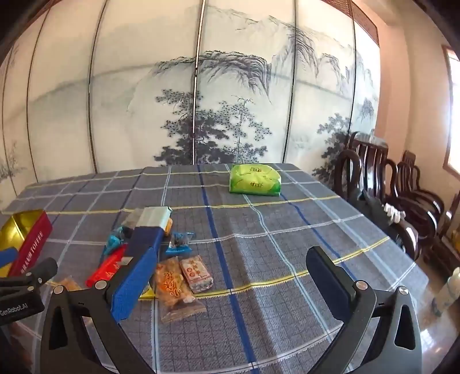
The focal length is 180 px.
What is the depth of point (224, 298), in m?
0.206
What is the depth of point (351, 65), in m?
0.722
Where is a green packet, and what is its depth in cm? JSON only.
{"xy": [248, 178], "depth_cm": 45.4}
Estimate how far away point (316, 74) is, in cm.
74.0
